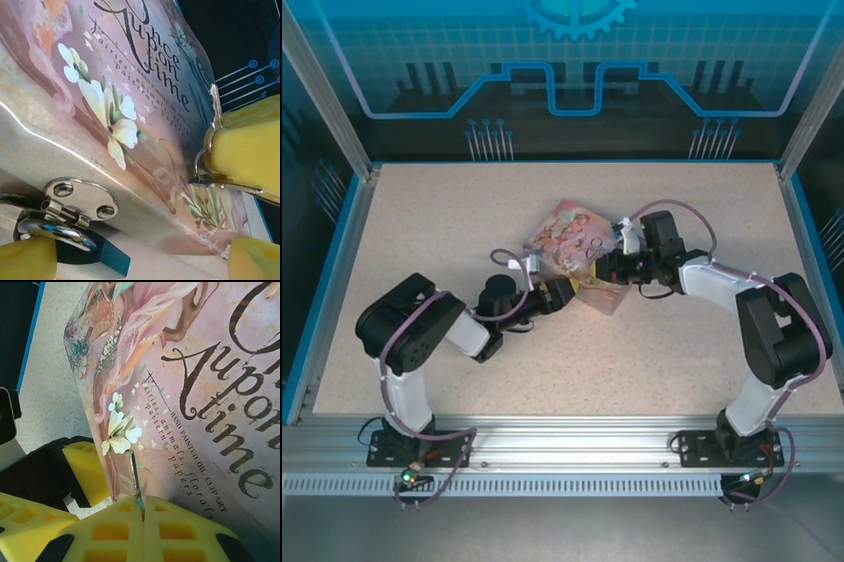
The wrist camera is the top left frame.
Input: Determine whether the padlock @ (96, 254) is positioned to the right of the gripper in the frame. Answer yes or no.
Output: No
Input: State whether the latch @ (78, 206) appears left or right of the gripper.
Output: Left
